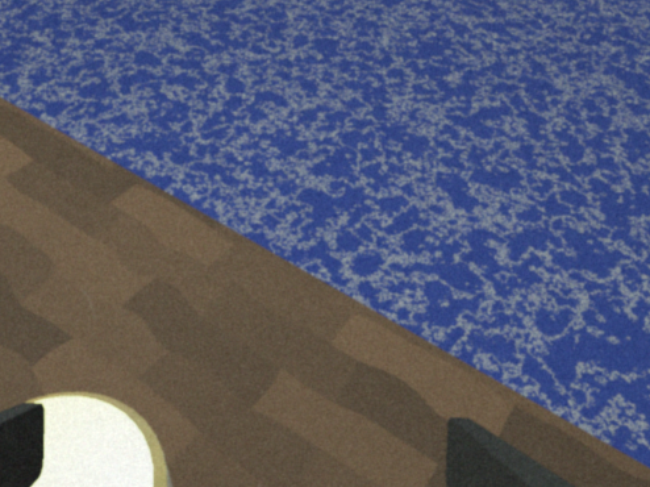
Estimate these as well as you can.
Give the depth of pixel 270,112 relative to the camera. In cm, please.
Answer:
185.6
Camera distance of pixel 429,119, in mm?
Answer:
1902
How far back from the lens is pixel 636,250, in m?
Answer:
1.552
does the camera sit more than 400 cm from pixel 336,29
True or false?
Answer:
False
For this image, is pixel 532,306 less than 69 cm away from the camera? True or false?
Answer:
False
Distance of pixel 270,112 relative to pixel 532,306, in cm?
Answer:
99.6
